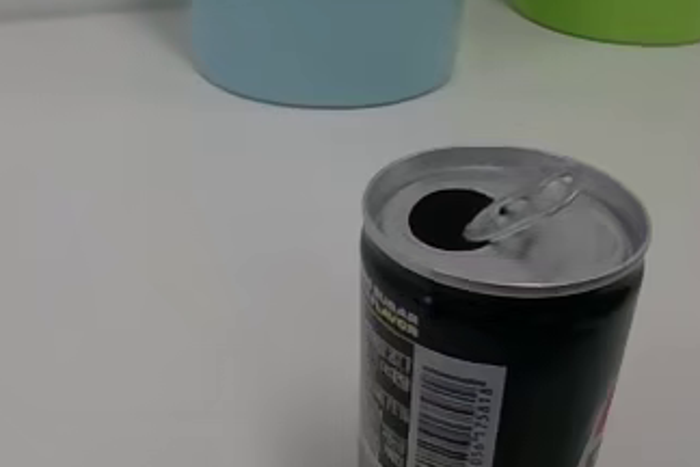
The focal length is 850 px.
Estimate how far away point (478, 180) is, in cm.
16.8
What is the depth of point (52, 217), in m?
0.343
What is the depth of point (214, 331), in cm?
28.6
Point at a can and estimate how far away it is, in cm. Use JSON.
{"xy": [497, 321], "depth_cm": 13.9}
